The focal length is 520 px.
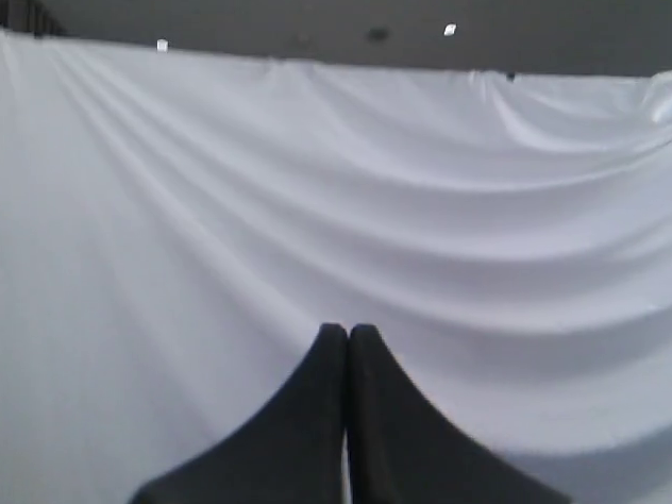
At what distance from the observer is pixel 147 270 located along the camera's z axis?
107.8 centimetres

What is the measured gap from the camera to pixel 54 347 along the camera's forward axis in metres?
1.064

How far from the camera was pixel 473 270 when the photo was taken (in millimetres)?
1180

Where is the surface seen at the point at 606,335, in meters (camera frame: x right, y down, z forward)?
(0.616, 0.189, 1.214)

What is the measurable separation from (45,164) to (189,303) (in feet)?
1.257

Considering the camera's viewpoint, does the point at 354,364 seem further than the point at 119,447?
No

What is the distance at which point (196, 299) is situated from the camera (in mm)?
1099

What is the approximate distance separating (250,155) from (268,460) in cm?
108.4

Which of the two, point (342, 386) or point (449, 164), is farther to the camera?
point (449, 164)

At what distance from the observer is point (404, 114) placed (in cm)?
113.9

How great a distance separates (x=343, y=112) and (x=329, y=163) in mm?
122

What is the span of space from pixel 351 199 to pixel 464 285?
1.053ft

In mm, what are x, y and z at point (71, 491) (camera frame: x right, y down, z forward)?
(-526, 477, 1072)

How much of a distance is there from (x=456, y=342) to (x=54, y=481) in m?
0.881

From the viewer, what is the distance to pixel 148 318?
1075 millimetres

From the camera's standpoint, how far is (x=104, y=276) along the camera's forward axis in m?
1.061

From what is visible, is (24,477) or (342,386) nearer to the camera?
(342,386)

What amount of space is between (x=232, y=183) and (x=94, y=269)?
323 mm

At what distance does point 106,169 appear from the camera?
1.042 m

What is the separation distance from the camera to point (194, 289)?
3.603 ft

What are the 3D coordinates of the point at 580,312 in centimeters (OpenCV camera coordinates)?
(55.6, 13.6, 121.2)
